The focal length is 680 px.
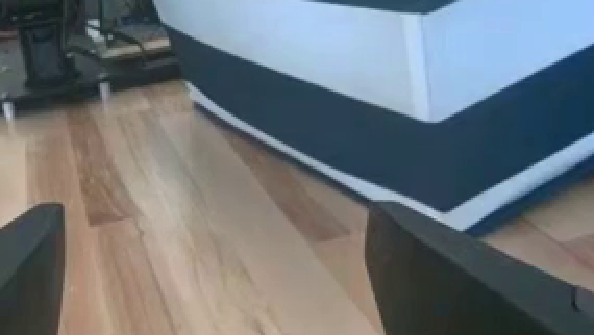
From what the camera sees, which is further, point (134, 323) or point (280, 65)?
point (280, 65)

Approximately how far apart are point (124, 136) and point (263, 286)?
0.271 metres

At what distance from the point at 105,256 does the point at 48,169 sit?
160 mm

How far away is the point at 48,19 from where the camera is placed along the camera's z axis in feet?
2.173

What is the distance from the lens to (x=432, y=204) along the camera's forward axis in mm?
431

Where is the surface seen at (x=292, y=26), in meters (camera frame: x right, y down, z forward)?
(-0.003, -0.090, 0.432)

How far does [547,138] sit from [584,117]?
3.7 cm

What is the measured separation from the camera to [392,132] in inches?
16.43

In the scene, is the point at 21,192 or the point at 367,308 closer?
the point at 367,308

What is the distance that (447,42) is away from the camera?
0.362 metres

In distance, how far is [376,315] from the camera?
38.5cm

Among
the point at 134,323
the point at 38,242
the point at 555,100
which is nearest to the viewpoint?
the point at 38,242

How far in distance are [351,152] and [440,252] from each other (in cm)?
37.6

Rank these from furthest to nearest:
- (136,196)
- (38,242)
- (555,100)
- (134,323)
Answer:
(136,196) → (555,100) → (134,323) → (38,242)

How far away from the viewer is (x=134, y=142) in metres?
0.602

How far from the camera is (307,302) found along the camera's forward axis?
1.294 feet

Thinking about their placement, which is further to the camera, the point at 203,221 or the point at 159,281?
the point at 203,221

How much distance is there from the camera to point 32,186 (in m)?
0.537

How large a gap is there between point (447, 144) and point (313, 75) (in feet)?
0.318

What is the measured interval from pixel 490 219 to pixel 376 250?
35.5 cm

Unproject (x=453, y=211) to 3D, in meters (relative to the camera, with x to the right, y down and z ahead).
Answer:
(0.088, 0.024, 0.426)

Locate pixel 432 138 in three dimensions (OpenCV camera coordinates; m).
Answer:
(0.072, -0.017, 0.395)

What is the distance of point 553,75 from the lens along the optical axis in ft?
1.410
